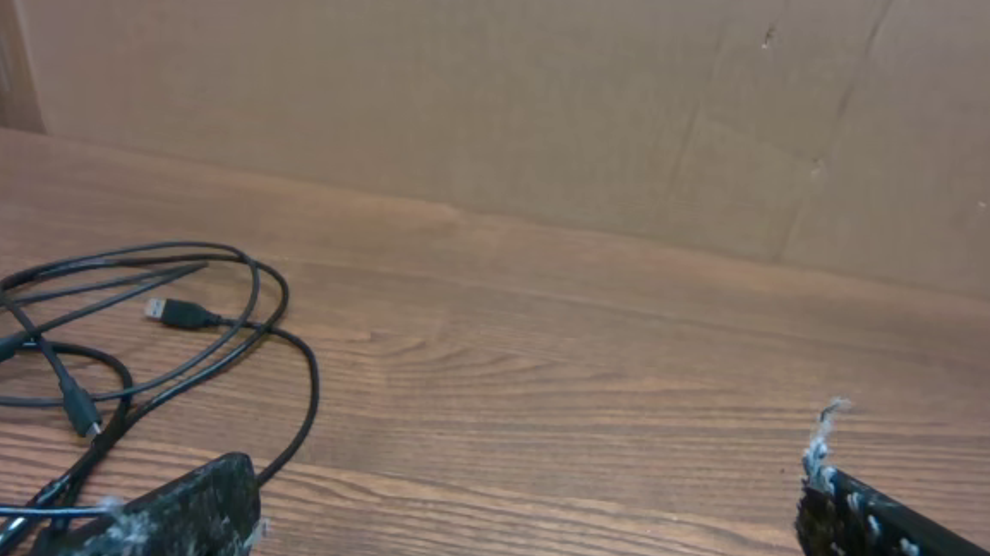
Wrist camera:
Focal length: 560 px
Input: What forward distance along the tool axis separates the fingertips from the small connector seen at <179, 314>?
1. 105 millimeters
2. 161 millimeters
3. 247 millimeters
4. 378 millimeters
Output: 3
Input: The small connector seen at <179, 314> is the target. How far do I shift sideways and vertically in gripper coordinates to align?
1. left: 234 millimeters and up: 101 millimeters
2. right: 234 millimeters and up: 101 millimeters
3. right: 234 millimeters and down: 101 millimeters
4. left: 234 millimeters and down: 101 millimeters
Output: 4
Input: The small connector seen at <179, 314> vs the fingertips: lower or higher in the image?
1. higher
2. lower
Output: 1
